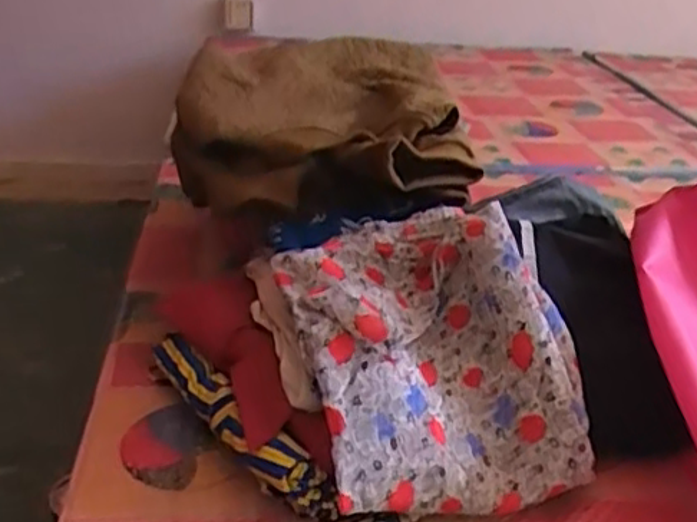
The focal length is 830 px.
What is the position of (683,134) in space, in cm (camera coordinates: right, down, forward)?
(61.8, -23.4, 152.8)

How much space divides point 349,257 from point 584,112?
106.7 centimetres

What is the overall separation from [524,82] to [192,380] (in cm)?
123.4

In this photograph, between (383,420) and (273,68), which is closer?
(383,420)

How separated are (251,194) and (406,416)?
11.53 inches

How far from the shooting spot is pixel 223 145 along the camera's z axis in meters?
0.789

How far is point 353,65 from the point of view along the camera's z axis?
917 millimetres

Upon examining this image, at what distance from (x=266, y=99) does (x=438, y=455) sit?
0.405 metres

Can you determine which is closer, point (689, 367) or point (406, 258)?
point (689, 367)

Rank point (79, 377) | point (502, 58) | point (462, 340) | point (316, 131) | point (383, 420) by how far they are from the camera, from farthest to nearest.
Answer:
point (502, 58)
point (79, 377)
point (316, 131)
point (462, 340)
point (383, 420)

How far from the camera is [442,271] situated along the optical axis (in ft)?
2.213

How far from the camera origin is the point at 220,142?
30.81 inches

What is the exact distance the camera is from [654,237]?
2.288 feet

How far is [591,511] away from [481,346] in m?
0.146

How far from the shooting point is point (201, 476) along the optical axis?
636 mm

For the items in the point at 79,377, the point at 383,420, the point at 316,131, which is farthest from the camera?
the point at 79,377

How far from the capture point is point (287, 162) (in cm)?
80.6

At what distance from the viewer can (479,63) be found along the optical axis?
6.048 feet

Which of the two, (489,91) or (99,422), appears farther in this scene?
(489,91)

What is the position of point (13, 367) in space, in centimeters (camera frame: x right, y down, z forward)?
(-62.7, 20.0, 154.8)

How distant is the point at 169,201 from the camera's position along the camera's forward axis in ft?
3.594

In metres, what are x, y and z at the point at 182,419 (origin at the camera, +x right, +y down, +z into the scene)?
(-0.139, 0.133, 0.694)

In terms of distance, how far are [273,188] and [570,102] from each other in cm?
102.3
